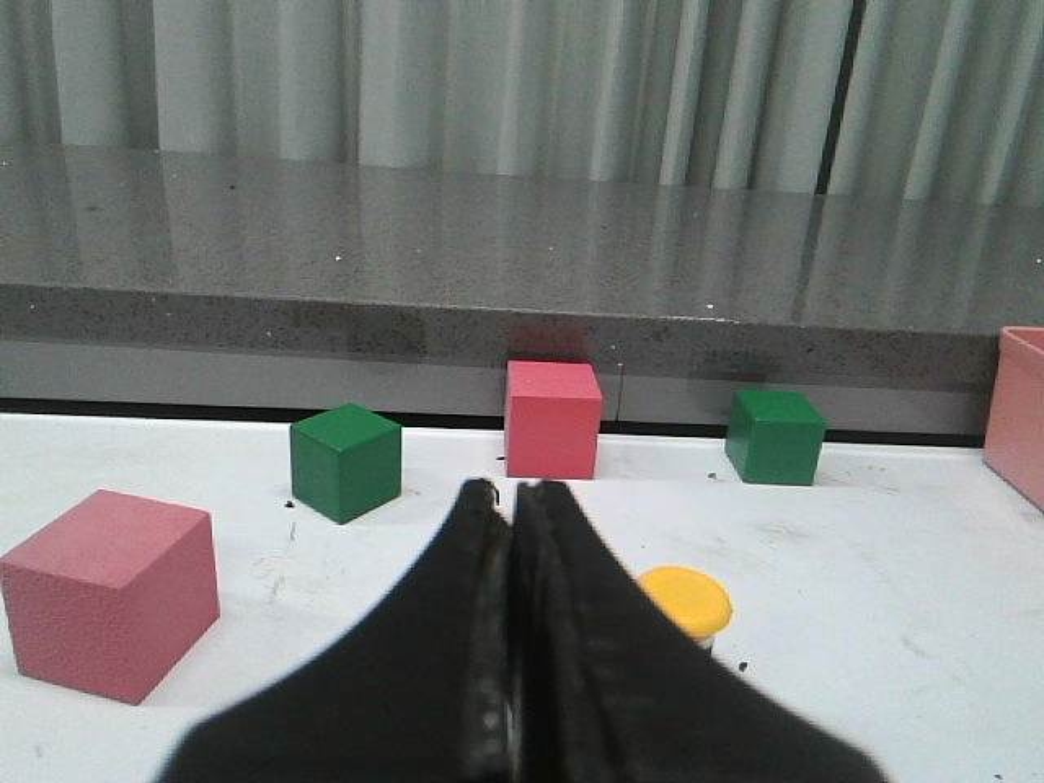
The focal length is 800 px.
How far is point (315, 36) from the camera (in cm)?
108.0
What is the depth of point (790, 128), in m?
1.161
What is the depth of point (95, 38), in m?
1.058
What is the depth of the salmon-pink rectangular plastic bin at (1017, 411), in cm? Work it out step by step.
True size ~ 11.1 cm
Edge pixels: (1013, 327), (1013, 485)
Size in pixels = 485 - 327 = 158 px
Depth = focal length * true size / size in pixels = 800 * 11.1 / 158 = 56.2 cm
